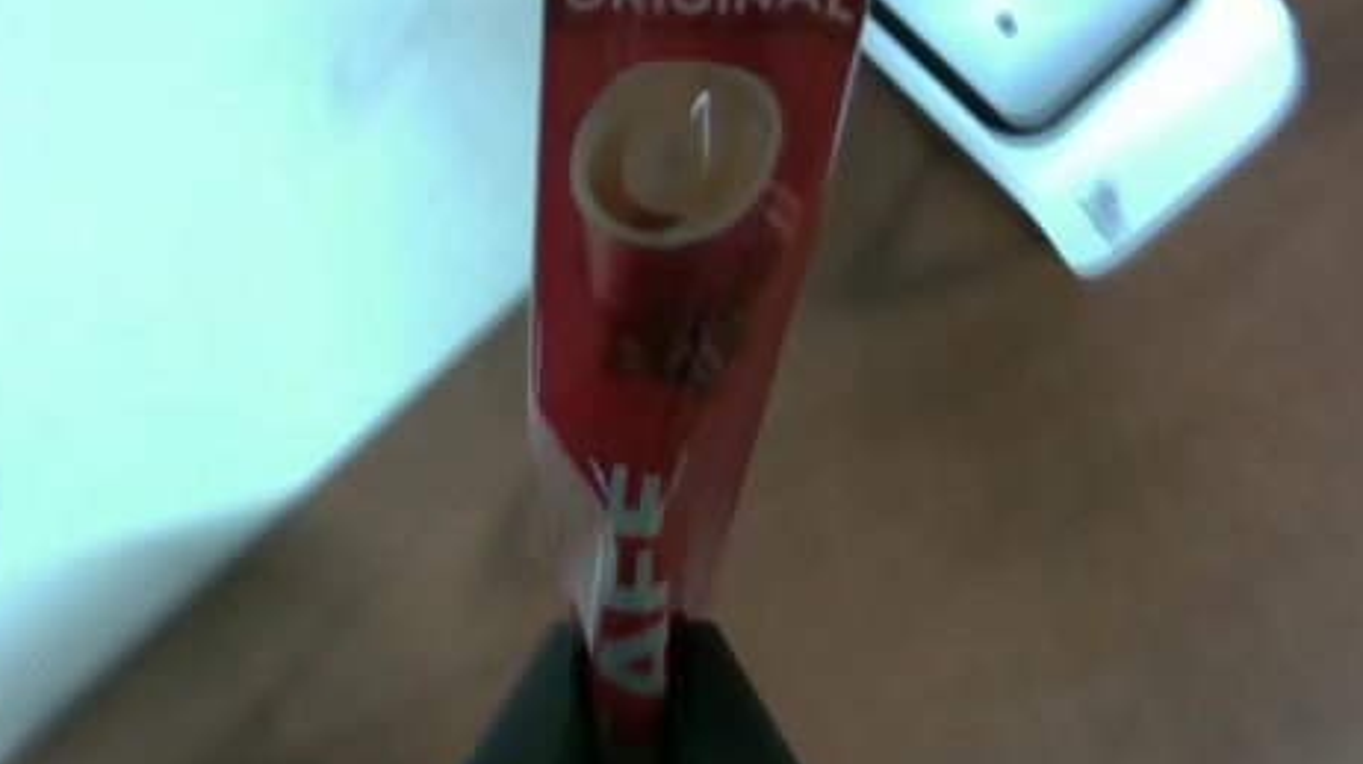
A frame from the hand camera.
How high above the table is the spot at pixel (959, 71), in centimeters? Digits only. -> 7.4
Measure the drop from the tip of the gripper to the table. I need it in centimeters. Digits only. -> 26.0
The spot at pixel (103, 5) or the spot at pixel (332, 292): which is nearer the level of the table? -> spot at pixel (332, 292)
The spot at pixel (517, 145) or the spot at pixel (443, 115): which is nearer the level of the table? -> spot at pixel (517, 145)
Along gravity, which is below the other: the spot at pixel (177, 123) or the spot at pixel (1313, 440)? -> spot at pixel (1313, 440)
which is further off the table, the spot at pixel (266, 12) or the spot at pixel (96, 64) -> spot at pixel (96, 64)
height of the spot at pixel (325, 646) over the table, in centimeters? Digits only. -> 0.0
